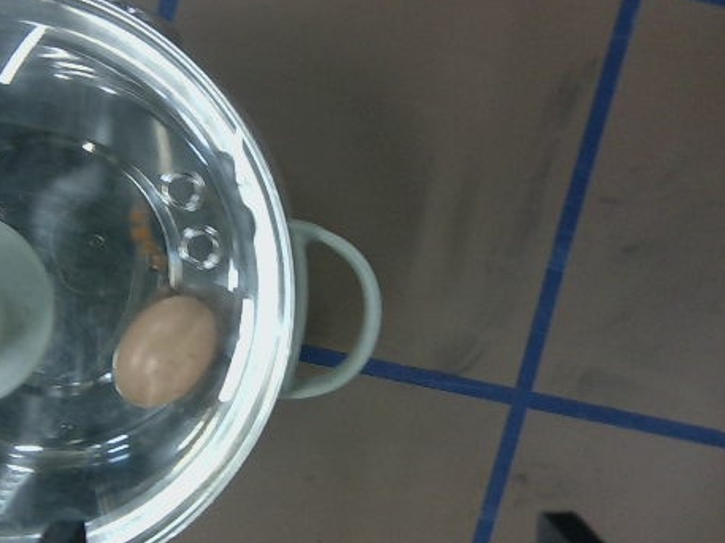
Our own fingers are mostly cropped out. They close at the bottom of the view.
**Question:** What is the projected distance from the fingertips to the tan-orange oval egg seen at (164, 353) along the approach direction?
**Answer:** roughly 16.1 cm

